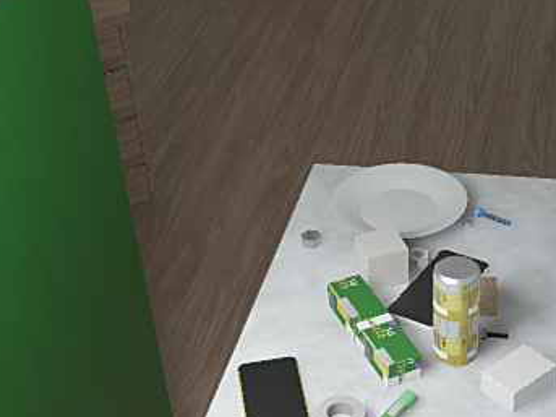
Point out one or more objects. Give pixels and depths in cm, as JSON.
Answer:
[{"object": "box", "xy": [519, 378], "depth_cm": 124.8}, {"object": "battery", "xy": [396, 411], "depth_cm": 124.2}, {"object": "plate", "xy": [399, 200], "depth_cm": 162.1}]

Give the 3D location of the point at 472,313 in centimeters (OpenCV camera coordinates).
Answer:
(22.6, 12.2, 127.5)

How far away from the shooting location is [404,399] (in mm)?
1255

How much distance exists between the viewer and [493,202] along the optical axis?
1.604 meters

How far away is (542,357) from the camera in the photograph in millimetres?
1274

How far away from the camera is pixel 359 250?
1462mm

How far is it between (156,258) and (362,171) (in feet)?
4.149

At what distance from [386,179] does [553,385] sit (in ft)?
1.581

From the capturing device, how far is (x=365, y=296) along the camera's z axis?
1.390 m

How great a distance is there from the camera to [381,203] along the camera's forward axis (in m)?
1.618

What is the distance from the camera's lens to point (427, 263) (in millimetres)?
1489

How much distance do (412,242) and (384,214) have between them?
2.94 inches

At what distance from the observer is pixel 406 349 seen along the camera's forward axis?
4.263 ft

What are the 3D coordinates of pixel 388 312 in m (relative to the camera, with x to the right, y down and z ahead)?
(0.137, 0.129, 1.360)

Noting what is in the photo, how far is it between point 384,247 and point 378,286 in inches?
2.12
